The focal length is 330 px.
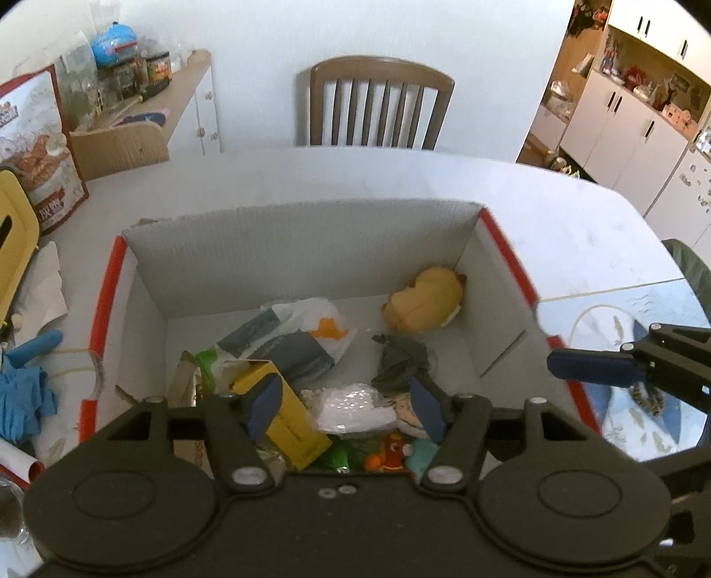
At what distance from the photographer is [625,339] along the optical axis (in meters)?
0.321

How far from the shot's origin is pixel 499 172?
49.1 centimetres

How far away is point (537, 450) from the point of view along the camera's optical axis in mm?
62

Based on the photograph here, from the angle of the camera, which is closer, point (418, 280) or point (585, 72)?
point (418, 280)

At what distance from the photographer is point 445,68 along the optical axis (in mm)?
912

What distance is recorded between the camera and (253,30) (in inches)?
27.62

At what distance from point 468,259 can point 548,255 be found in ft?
0.667

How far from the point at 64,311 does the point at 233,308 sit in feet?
0.660

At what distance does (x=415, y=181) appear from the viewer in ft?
1.428

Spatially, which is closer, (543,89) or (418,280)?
(418,280)

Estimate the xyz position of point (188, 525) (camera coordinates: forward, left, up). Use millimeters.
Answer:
(43, 27, -38)

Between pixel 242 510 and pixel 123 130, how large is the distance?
0.539 meters

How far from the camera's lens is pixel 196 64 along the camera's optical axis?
0.683 m

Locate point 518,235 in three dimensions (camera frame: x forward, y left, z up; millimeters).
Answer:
(401, -230, 92)

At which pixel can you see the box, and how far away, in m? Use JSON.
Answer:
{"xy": [305, 250], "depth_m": 0.248}

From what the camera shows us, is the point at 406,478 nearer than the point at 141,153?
Yes

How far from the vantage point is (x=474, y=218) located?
0.248 metres

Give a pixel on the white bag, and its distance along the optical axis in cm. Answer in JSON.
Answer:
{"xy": [355, 407], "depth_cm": 21.7}

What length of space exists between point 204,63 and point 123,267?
871 millimetres
